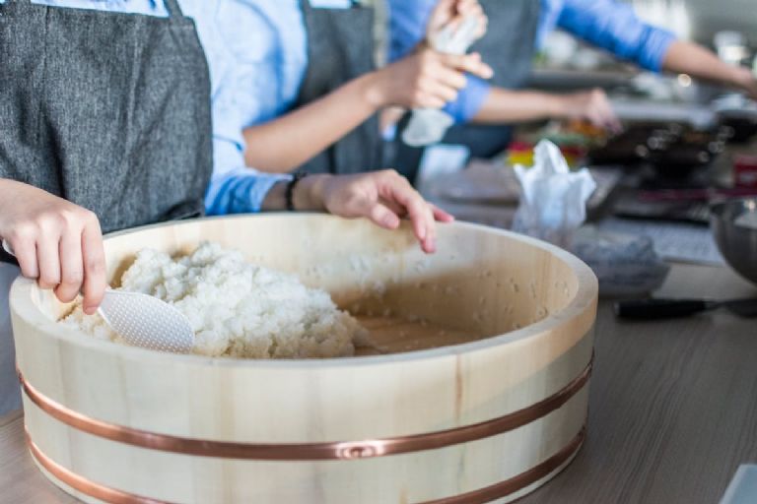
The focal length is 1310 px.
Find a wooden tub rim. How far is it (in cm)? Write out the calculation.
Position in the image: (392, 358)
Edges: (22, 319), (593, 303)
Size in pixels = sqrt((593 - 22)**2 + (319 - 303)**2) = 571 px
Real size ~ 45.5 cm
Distance from the camera = focal length * real size / size in pixels = 1310 * 45.5 / 571 = 104.4 cm
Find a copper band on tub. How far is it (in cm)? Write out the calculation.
Position in the image: (307, 449)
Edges: (42, 409), (586, 382)
Size in pixels = sqrt((586 - 42)**2 + (409 - 382)**2) = 545 px
Real size ~ 41.6 cm
Distance from the camera = focal length * real size / size in pixels = 1310 * 41.6 / 545 = 100.0 cm
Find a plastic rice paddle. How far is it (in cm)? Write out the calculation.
Position in the image: (144, 321)
Edges: (2, 244), (193, 345)
Size in pixels = sqrt((193 - 2)**2 + (345 - 244)**2) = 216 px
Real size ~ 19.0 cm
Distance from the camera = focal length * real size / size in pixels = 1310 * 19.0 / 216 = 115.2 cm
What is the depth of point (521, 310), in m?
1.32
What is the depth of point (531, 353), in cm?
103.1
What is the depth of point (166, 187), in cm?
142.5
